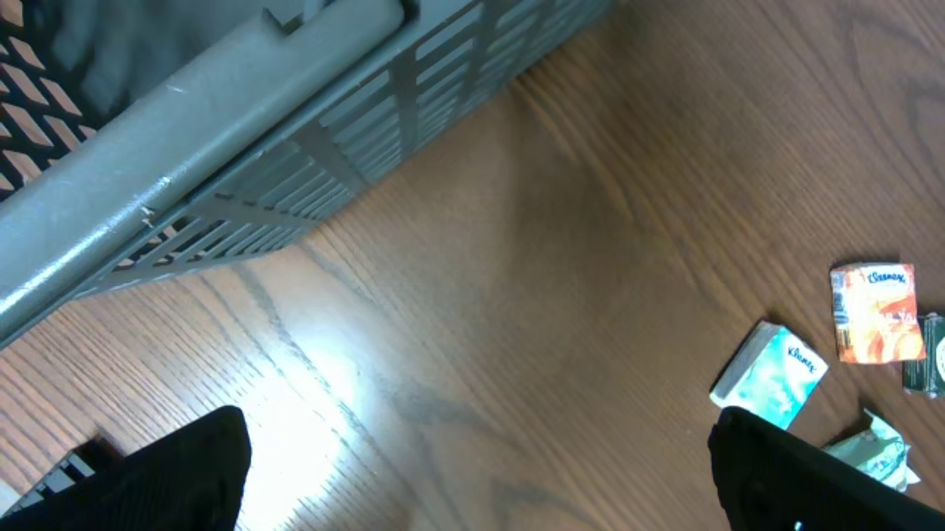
<question>Longest visible extent of the snack bag near (874, 286)? Reply in plain English.</question>
<answer>It measures roughly 7.3 centimetres.</answer>
